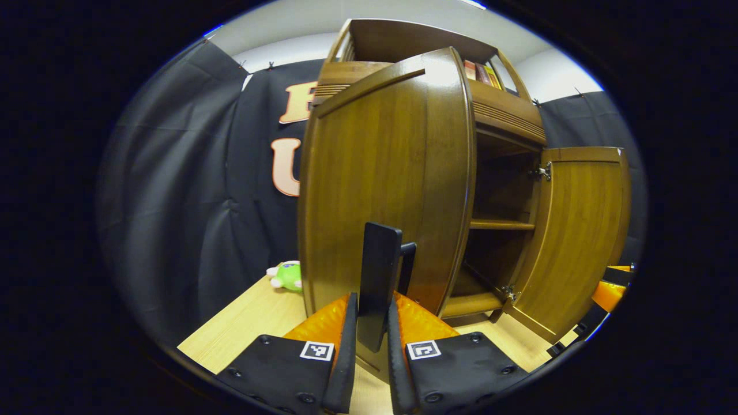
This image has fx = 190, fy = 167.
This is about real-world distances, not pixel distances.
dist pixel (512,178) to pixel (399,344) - 59.6 cm
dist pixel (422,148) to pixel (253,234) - 102.0 cm
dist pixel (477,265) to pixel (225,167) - 125.4 cm
